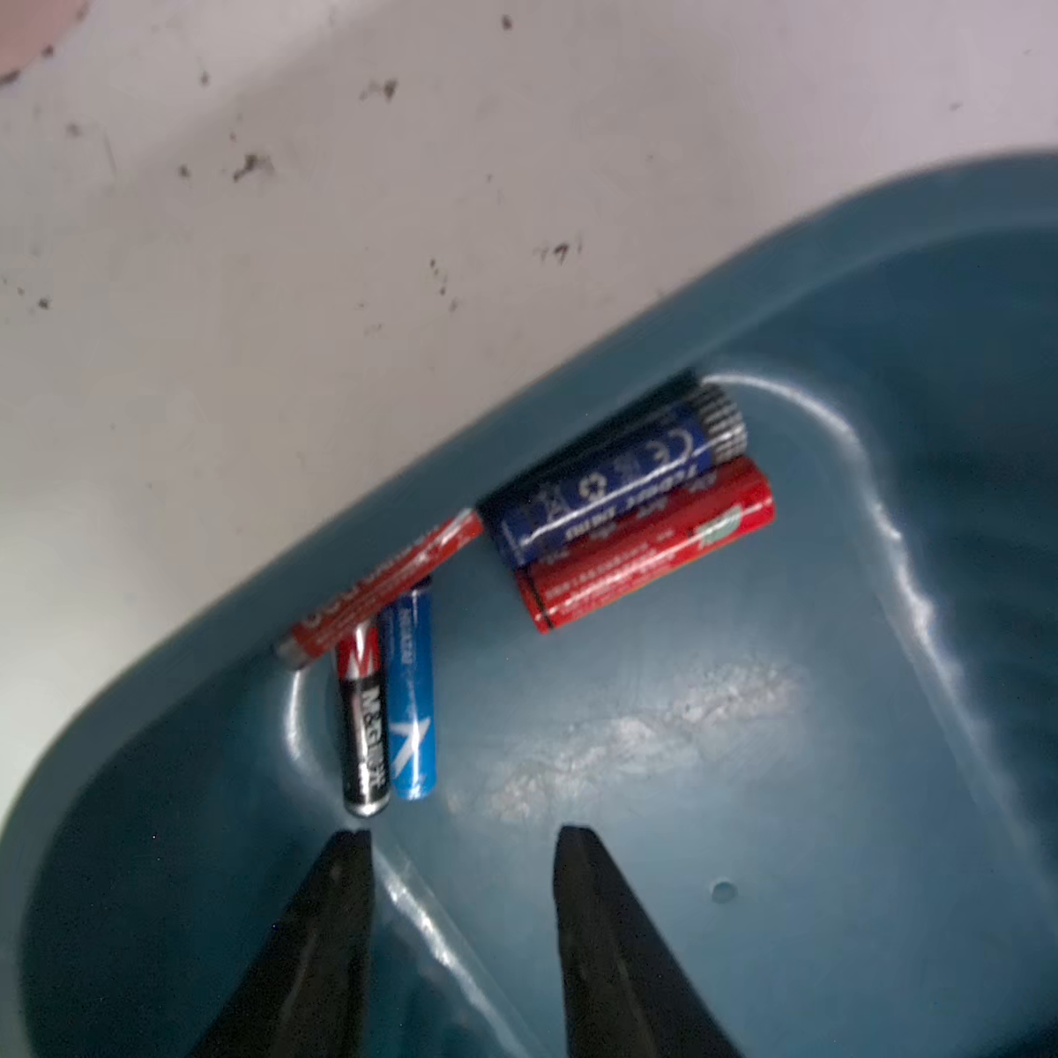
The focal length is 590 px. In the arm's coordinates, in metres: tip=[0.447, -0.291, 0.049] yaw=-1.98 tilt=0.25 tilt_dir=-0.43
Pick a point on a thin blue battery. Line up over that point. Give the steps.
Thin blue battery: at (408, 641)
Going straight down, the gripper lands at: (469, 729)
Offset right in the picture ~ -0.013 m
Offset up in the picture ~ 0.022 m
Picture right, in the arm's axes = (cos(yaw), sin(yaw)) = (cos(-1.98), sin(-1.98)) = (-0.398, -0.917)
Picture up, in the arm's axes = (-sin(yaw), cos(yaw)) = (0.917, -0.398)
Move = offset right * picture right + offset up * picture up = -0.013 * (-0.398, -0.917) + 0.022 * (0.917, -0.398) = (0.025, 0.003) m
New position = tip + move = (0.447, -0.291) + (0.025, 0.003) = (0.472, -0.288) m
Length of the move = sqrt(0.025**2 + 0.003**2) = 0.025 m
Lined up already (within 0.02 m)? 0.025 >= 0.02, so no
